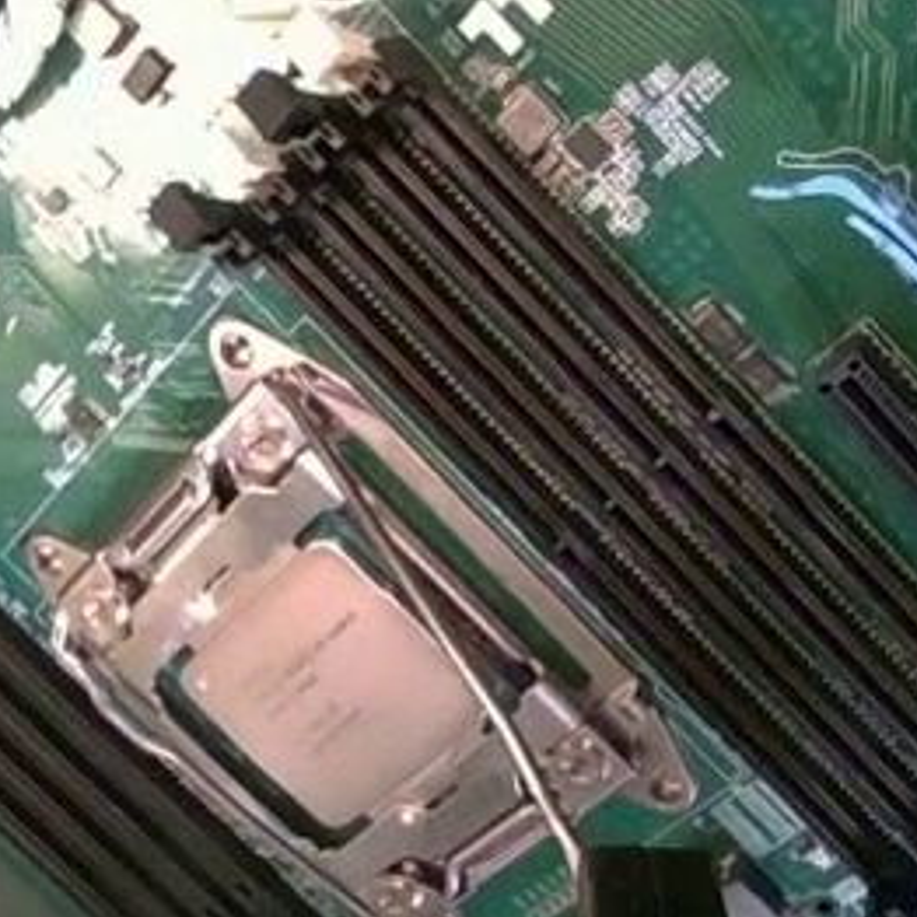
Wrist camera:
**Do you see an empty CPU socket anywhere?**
No.

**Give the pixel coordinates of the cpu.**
(323, 684)

